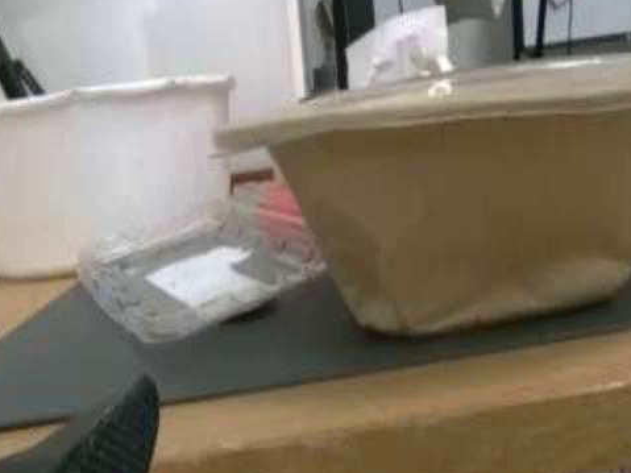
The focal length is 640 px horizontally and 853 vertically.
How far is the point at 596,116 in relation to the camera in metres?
0.186

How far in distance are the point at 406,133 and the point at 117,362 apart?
5.54 inches

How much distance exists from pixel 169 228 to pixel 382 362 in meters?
0.294

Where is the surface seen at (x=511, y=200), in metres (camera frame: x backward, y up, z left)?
(-0.199, 0.008, -0.062)

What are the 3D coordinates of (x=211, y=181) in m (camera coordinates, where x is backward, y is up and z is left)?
(-0.507, 0.030, 0.077)

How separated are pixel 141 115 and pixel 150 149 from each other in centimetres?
1.9

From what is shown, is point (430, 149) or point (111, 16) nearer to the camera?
point (430, 149)

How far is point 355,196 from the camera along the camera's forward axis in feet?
0.666

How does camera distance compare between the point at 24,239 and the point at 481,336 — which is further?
the point at 24,239

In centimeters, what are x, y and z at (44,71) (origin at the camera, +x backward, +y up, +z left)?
(-82.4, 14.8, 32.7)

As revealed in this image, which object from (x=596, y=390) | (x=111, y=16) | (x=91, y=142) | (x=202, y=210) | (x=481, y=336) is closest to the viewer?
(x=596, y=390)

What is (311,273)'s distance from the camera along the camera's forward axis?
32.3 centimetres

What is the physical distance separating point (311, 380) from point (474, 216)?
0.219 feet

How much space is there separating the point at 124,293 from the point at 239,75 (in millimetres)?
484

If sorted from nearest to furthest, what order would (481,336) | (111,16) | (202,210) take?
(481,336) → (202,210) → (111,16)

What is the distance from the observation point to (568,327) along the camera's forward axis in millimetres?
218

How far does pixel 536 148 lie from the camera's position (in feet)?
0.619

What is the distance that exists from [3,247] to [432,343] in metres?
0.356

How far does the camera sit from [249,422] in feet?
0.631

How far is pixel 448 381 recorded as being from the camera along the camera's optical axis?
0.195 m

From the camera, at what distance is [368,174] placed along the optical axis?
19.6 centimetres

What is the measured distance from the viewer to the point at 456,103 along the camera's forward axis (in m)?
0.175
